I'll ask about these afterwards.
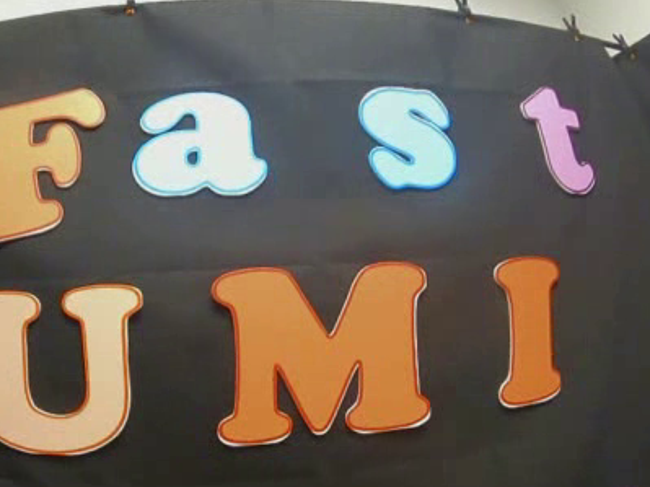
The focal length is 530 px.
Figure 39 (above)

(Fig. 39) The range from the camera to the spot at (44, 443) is 69.0 centimetres.
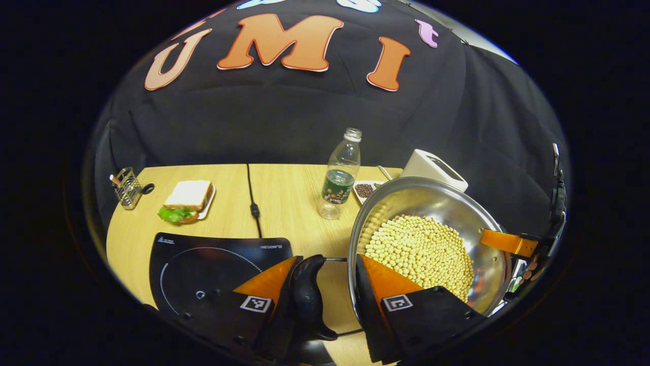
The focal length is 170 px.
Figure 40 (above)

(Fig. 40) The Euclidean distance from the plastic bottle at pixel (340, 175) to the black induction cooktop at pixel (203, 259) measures 28.3 centimetres.
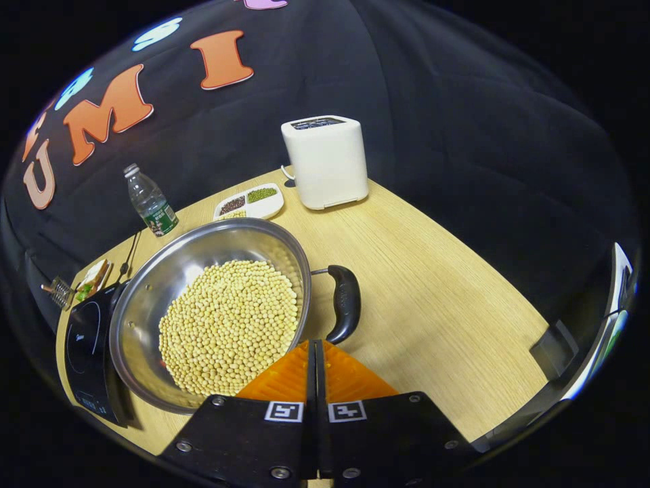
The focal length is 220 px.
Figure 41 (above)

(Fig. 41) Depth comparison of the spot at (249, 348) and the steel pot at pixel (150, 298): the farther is the steel pot at pixel (150, 298).
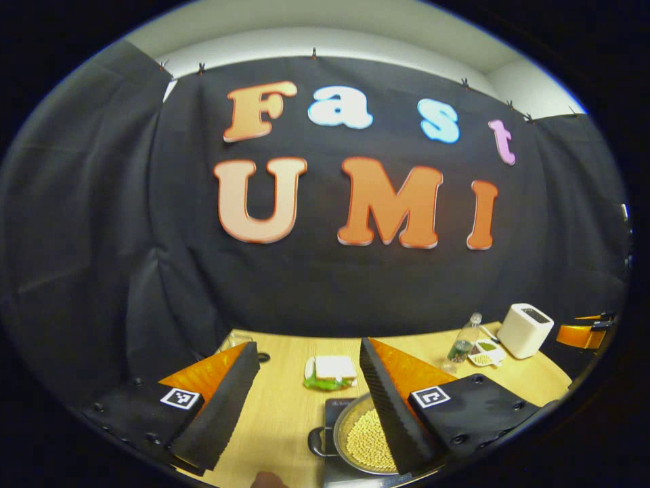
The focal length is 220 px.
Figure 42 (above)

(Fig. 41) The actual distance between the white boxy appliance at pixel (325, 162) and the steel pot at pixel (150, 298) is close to 34.7 centimetres.
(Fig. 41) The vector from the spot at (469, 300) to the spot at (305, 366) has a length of 19.7 centimetres.
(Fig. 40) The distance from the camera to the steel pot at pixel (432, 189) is 19.2 centimetres.
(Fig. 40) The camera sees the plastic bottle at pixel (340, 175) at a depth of 29.3 centimetres.
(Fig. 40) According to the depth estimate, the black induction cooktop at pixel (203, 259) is 16.4 centimetres from the camera.
